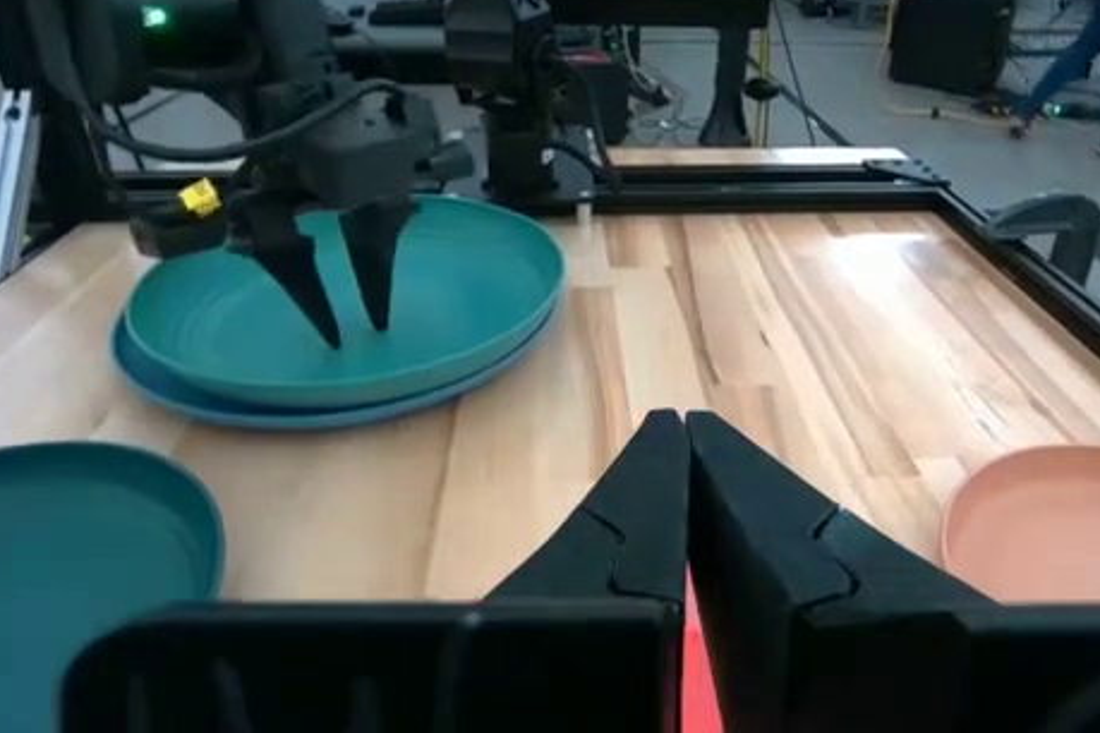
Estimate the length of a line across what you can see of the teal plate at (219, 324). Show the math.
Actual size ≈ 23.9 cm
Opposite edges: (133, 339), (562, 277)
Size in the image = sqrt((562 - 133)^2 + (339 - 277)^2) = 433 px
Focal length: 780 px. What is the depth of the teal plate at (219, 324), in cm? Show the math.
Depth = focal length * actual size / size in the image = 780 * 23.9 / 433 = 43.1 cm
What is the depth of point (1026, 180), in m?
2.993
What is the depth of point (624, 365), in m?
0.455
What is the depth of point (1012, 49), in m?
4.075
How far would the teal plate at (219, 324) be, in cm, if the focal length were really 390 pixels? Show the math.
Depth = focal length * actual size / size in the image = 390 * 23.9 / 433 = 21.5 cm
